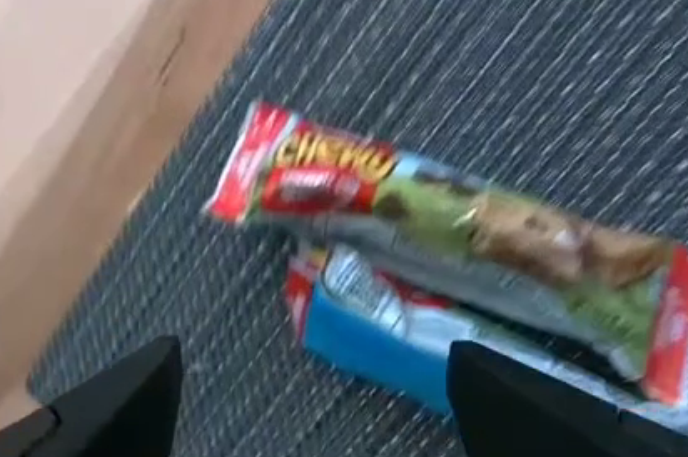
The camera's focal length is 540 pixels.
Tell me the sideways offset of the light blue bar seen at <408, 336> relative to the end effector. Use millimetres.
Right 24 mm
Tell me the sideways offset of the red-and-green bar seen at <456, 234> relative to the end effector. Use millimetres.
Right 35 mm
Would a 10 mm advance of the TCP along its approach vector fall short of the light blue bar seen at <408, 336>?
Yes
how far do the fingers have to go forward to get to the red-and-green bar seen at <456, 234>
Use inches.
1.4 in
